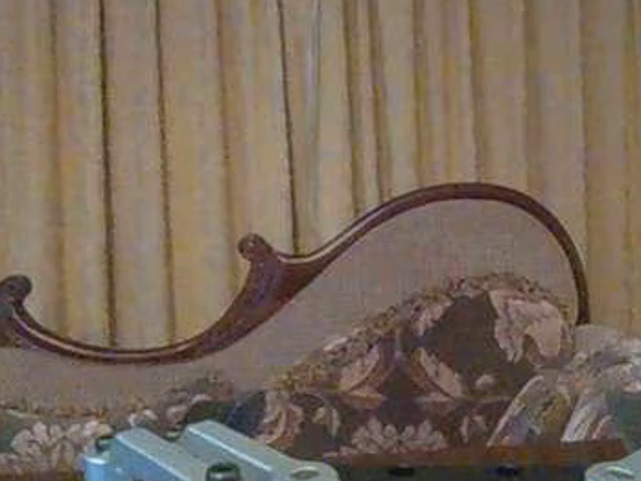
(1) Would you say pixel (487, 306) sits under 90 cm away from the camera?
A. No
B. Yes
Solution: A
(2) Compute the depth of pixel (389, 153) in camera coordinates.
A. 224 cm
B. 32 cm
C. 116 cm
D. 61 cm
Solution: A
(3) Camera-to-pixel (489, 424) range?
A. 71 cm
B. 138 cm
Solution: B
